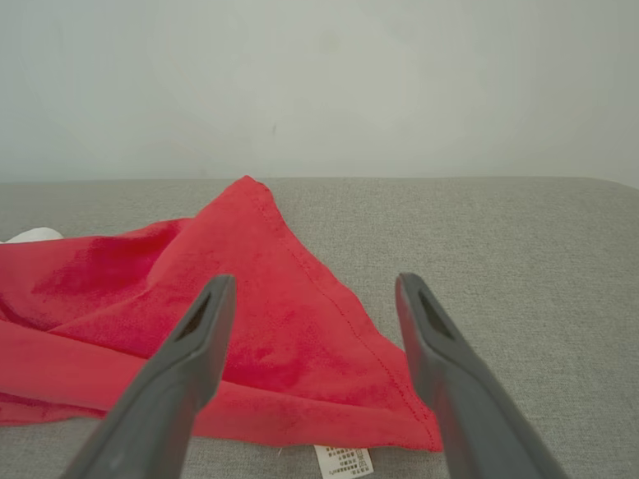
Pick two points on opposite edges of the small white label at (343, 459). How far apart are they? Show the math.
Actual size: about 2.4 cm
Edge pixels: (320, 465), (368, 453)
Apparent size = sqrt((368 - 320)^2 + (465 - 453)^2) = 49 px
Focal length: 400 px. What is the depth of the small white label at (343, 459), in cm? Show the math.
Distance = focal length * actual size / apparent size = 400 * 2.4 / 49 = 19.6 cm
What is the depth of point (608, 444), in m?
0.20
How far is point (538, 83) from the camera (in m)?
0.49
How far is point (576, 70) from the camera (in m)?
0.47
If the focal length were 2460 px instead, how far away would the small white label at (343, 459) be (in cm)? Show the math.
Distance = focal length * actual size / apparent size = 2460 * 2.4 / 49 = 120.5 cm
